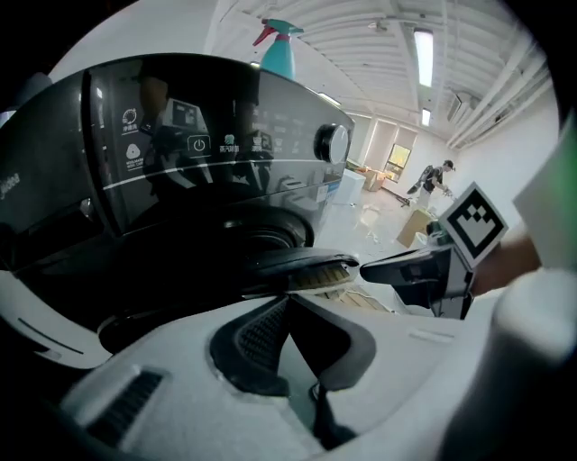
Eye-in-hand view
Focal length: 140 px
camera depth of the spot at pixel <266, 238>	0.23 metres
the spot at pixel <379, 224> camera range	2.28 metres
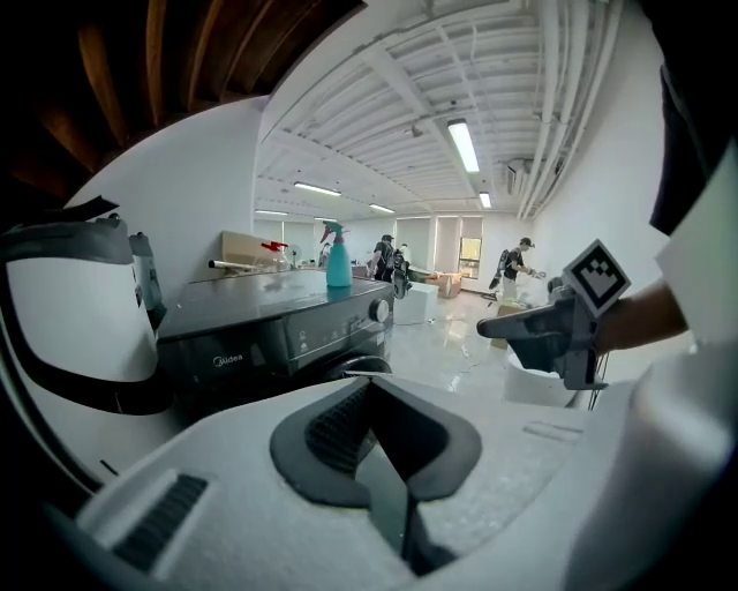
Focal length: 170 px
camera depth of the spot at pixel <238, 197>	1.21 metres
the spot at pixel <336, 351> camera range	0.39 metres
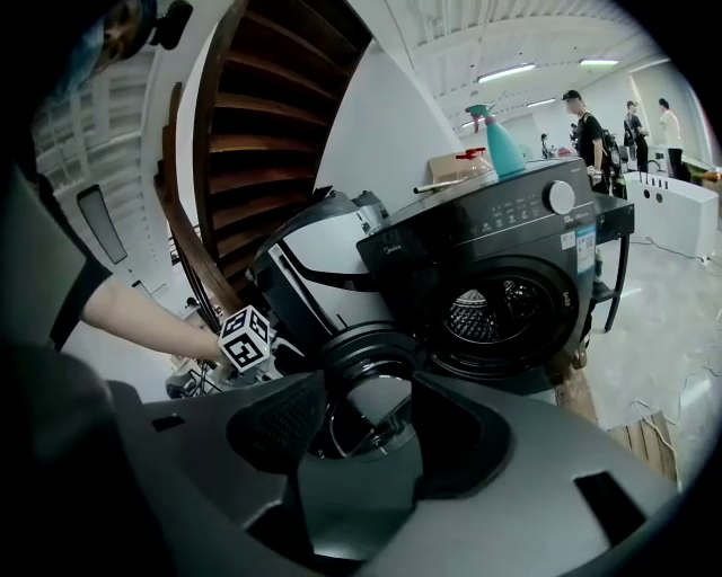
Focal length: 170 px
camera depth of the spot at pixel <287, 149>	1.11 metres
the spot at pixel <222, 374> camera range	0.26 metres
